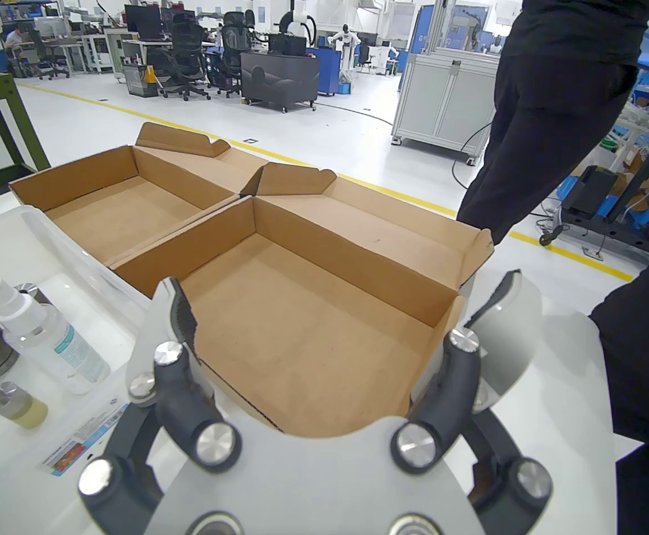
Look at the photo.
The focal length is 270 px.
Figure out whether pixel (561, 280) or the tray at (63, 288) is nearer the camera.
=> The tray at (63, 288).
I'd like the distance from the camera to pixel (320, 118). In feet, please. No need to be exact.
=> About 11 feet.
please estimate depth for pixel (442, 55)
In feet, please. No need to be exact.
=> About 7 feet.
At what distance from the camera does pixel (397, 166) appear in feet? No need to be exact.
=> About 8 feet.
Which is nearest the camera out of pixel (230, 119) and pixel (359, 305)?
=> Pixel (359, 305).
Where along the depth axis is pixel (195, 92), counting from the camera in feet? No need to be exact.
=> About 13 feet.
